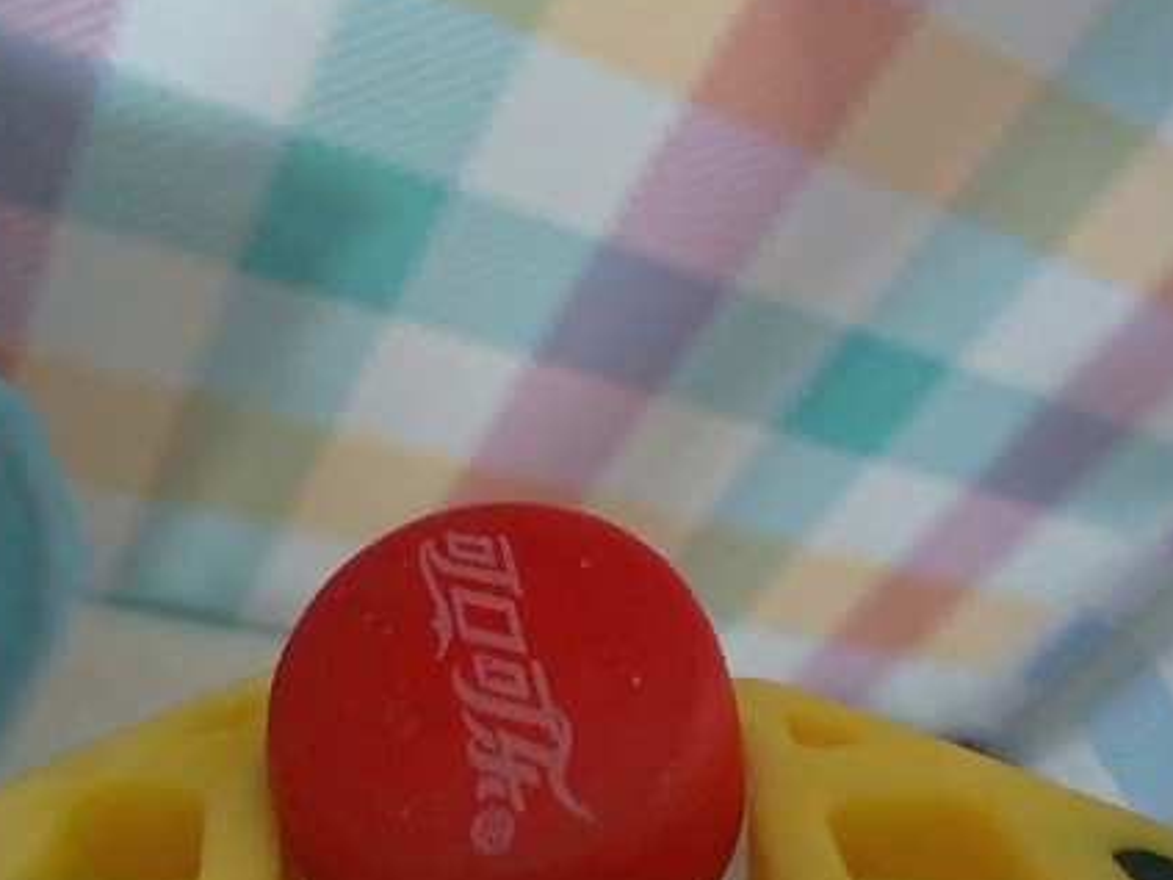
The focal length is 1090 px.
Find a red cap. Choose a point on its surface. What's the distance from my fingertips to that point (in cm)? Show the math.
Where the fingertips would meet: at (530, 738), depth ≈ 9.3 cm
Red cap: at (510, 765), depth ≈ 6.5 cm
Forward = object depth − fingertip depth = 6.5 − 9.3 = -2.8 cm
Right of the fingertips ≈ -0.1 cm
Down from the fingertips ≈ -0.9 cm
Straight-line distance = √(forward² + right² + down²) = √((-2.8)² + (-0.1)² + (-0.9)²) = 2.9 cm
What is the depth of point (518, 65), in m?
0.521
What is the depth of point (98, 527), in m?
0.656
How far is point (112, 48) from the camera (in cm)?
48.6
